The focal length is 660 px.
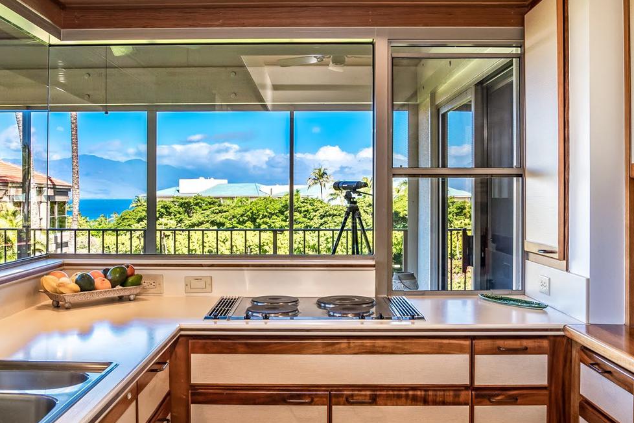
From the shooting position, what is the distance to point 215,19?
288 centimetres

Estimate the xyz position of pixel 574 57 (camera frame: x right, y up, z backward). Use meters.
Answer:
(0.94, 0.57, -2.44)

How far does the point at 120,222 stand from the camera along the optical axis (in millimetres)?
3164

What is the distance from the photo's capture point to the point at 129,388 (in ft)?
5.62

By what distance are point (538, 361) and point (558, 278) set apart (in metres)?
0.39

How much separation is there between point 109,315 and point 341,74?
4.86 ft

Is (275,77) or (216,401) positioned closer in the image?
(216,401)

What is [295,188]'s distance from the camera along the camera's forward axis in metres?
3.19

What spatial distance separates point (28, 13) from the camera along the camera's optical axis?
2.54 m

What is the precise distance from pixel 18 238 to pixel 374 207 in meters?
1.59

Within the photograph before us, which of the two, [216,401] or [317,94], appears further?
[317,94]

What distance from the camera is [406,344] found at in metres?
2.35

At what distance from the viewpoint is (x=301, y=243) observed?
10.2 feet

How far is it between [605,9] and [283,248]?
1660 millimetres

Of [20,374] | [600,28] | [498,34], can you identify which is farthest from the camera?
[498,34]

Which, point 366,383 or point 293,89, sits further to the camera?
point 293,89

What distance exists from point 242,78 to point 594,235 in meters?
1.69

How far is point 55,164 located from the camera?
310cm

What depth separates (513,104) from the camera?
117 inches

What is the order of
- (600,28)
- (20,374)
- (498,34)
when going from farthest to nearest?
(498,34) → (600,28) → (20,374)

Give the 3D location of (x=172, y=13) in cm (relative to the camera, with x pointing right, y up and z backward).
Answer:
(-64, 87, -286)

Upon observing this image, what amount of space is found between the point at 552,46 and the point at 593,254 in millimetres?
831

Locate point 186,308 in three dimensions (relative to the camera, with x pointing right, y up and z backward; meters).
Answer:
(-0.53, -0.39, -2.67)
